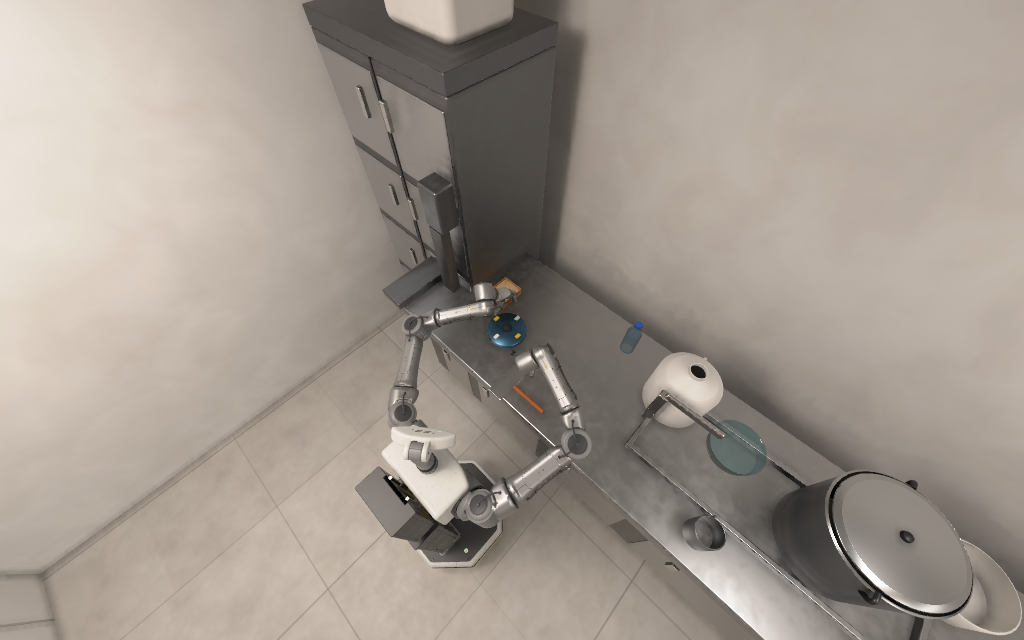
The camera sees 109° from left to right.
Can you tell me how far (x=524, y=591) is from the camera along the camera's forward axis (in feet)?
6.720

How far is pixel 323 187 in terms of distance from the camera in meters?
1.988

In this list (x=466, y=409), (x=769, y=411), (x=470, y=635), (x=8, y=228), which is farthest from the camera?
(x=466, y=409)

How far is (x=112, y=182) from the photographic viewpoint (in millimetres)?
1381

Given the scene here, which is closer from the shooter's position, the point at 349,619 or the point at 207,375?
the point at 349,619

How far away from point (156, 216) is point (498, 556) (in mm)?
2366

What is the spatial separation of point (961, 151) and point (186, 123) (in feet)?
8.354

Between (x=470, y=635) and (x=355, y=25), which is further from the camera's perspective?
(x=470, y=635)

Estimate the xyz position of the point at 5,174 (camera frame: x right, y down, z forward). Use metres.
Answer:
(-1.636, -0.470, 1.189)

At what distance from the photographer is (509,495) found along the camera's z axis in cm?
121.4

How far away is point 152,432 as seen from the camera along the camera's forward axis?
2.095 meters

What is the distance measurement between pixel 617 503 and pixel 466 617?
1.225 m

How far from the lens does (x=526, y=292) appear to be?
6.650ft

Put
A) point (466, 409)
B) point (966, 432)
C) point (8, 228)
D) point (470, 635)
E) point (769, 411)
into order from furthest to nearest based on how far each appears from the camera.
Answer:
1. point (466, 409)
2. point (769, 411)
3. point (470, 635)
4. point (966, 432)
5. point (8, 228)

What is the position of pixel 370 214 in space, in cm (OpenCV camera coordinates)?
(-88.9, -66.3, 231.3)

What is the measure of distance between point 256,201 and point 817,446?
10.364 ft

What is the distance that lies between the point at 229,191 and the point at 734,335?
255.1cm

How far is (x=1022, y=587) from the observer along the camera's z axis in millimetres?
1656

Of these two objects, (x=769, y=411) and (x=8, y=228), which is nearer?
(x=8, y=228)

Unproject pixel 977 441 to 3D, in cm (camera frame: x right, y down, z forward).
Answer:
(179.1, 46.7, 141.6)

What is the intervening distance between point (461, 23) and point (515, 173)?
0.600 metres

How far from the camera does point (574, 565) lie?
6.935 feet

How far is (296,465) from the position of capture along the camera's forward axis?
2.417 m
